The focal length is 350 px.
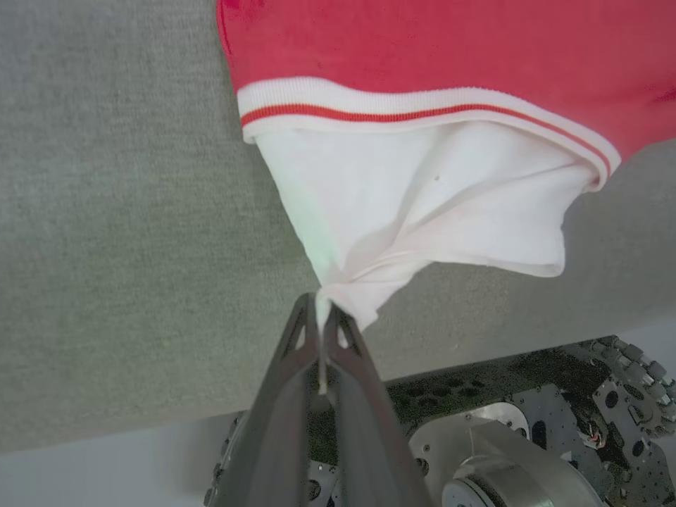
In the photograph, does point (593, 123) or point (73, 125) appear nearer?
point (73, 125)

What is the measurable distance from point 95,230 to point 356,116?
0.122 meters

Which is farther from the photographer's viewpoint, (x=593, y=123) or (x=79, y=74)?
(x=593, y=123)

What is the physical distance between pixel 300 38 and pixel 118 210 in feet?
0.346

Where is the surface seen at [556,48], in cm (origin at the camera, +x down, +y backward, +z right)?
(-10.2, -16.8, 10.8)

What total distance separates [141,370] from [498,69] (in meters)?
0.223

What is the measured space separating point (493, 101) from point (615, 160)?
8.0 cm

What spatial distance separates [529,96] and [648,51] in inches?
2.92

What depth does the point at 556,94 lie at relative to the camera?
172 mm

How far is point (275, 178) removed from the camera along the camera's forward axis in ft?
0.491

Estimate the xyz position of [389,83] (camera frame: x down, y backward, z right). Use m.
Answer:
(-0.077, -0.153, 0.023)

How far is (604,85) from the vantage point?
176 millimetres

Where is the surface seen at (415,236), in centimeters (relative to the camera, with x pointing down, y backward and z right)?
(-0.8, -15.5, 3.4)

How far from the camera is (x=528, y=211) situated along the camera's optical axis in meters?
0.169

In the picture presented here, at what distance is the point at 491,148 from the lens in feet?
0.549

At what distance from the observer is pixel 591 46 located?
0.170 m

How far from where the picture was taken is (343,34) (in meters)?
0.145

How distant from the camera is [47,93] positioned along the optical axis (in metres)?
0.126

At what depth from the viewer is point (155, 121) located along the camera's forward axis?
0.446 feet

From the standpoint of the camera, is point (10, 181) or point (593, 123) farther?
point (593, 123)

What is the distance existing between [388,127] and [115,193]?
120 millimetres
